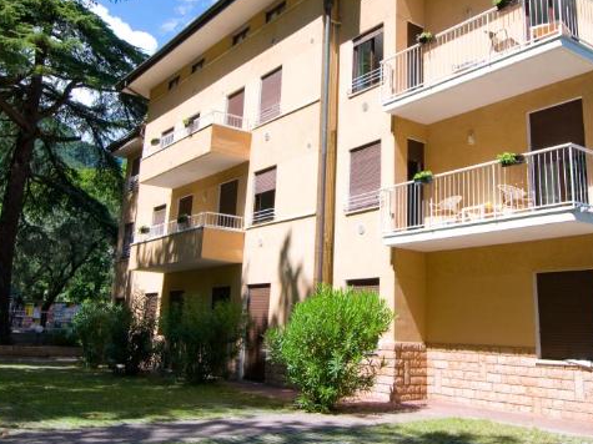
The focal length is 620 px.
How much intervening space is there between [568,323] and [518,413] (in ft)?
5.97

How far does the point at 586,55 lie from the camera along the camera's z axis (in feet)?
33.8

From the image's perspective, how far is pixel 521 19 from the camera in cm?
1143

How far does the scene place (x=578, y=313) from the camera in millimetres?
10542

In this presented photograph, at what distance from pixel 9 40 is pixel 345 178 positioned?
1345 centimetres

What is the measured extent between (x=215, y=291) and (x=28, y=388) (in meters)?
6.70

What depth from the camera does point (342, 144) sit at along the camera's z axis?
14920 millimetres

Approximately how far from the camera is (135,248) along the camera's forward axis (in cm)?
2260

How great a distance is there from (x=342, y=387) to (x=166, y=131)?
1559 centimetres

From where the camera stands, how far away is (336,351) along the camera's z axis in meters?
11.0

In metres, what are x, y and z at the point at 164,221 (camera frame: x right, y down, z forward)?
(-4.92, -0.09, 24.09)

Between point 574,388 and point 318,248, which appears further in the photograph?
point 318,248

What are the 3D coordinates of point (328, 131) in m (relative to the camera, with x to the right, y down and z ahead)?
(0.83, -2.25, 15.21)

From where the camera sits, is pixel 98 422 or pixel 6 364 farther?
pixel 6 364

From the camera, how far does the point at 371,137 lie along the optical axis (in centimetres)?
1407

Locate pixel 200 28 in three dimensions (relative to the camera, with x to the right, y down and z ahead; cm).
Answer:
(-313, -643, 2042)

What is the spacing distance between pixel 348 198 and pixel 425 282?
2.65 metres

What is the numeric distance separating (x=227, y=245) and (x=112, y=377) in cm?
443

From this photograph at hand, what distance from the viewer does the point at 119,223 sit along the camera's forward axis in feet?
95.3

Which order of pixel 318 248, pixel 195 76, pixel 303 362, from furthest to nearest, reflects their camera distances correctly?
1. pixel 195 76
2. pixel 318 248
3. pixel 303 362

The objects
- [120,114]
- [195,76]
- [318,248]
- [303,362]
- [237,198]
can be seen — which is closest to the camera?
[303,362]

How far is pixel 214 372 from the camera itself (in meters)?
15.3

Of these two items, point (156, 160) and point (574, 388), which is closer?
point (574, 388)
